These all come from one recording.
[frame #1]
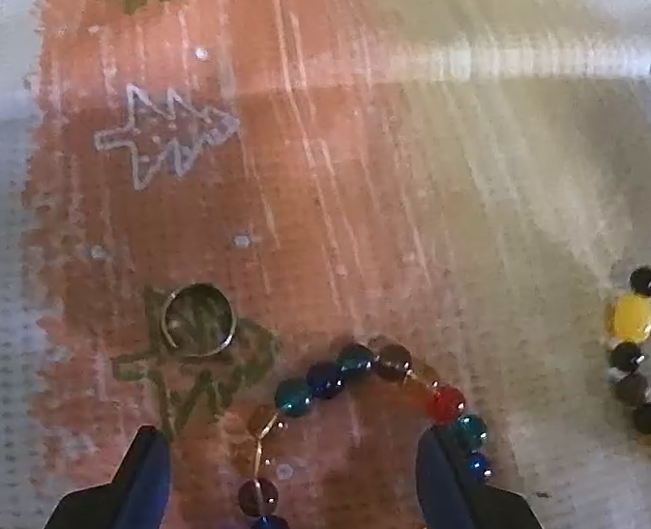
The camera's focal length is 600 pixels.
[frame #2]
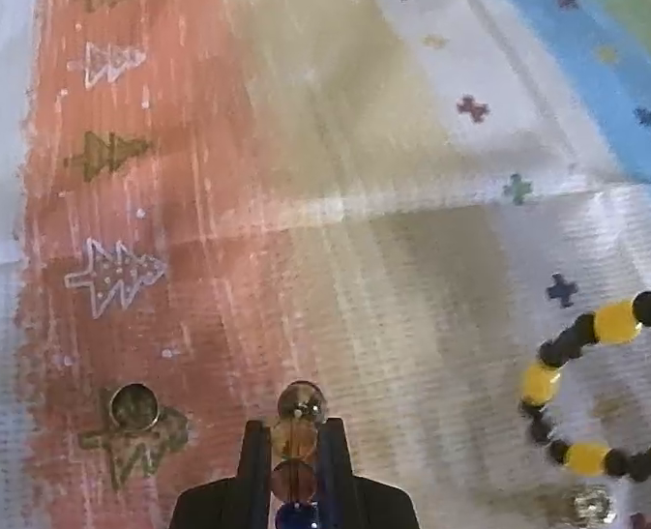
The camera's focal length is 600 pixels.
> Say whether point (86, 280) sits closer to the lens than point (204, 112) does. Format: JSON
{"value": true}
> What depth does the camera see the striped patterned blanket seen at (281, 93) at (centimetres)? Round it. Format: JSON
{"value_cm": 30}
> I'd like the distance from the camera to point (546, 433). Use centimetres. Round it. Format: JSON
{"value_cm": 22}
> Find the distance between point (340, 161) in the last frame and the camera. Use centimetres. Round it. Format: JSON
{"value_cm": 28}
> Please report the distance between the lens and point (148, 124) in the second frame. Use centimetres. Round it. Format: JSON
{"value_cm": 28}
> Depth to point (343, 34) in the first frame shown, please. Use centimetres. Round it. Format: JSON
{"value_cm": 19}
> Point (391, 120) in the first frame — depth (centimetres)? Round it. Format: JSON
{"value_cm": 18}
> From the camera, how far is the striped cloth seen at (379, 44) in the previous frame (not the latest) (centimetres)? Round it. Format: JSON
{"value_cm": 19}
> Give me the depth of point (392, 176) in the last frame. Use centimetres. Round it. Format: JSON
{"value_cm": 28}
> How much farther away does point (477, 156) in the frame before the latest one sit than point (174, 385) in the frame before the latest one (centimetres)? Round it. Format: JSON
{"value_cm": 4}
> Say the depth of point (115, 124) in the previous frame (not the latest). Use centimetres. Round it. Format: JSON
{"value_cm": 16}
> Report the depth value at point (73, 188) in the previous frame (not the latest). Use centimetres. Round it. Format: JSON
{"value_cm": 15}
